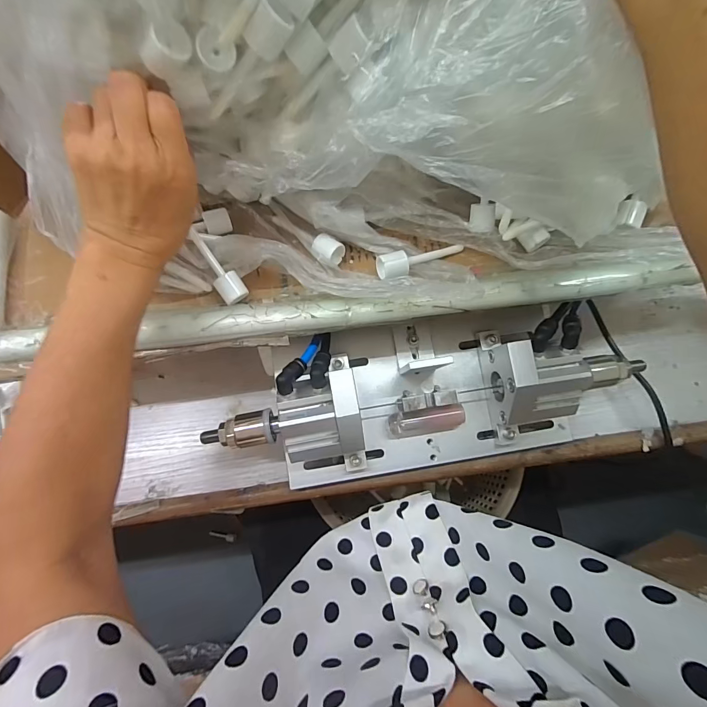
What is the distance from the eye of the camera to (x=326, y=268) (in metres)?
0.308

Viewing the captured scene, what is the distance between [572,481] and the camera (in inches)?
33.40

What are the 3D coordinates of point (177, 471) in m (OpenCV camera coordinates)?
(-0.181, 0.122, 0.385)

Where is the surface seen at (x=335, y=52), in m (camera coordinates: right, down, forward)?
(-0.010, -0.173, 0.216)

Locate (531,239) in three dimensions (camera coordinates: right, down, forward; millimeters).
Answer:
(145, -93, 304)

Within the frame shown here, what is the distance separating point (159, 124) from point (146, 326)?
153 mm

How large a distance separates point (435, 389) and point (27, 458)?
302 mm

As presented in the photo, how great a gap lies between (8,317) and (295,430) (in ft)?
0.866

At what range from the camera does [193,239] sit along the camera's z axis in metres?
0.301

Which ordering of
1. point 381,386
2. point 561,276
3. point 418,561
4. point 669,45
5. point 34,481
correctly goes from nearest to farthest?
1. point 669,45
2. point 34,481
3. point 418,561
4. point 561,276
5. point 381,386

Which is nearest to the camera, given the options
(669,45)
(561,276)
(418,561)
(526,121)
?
(669,45)

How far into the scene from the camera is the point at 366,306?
0.981 feet

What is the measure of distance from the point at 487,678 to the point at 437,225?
0.979 ft

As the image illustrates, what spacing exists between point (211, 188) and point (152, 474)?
28.5cm

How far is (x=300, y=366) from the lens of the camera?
12.08 inches

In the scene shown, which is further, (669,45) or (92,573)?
(92,573)

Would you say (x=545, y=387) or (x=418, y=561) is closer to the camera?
(x=418, y=561)

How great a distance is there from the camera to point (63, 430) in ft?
0.703

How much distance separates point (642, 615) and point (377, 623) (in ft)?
0.474

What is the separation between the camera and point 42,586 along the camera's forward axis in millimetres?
195

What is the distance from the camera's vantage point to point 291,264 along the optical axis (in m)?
0.288

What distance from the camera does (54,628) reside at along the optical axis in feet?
0.583

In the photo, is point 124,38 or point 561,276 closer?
point 124,38
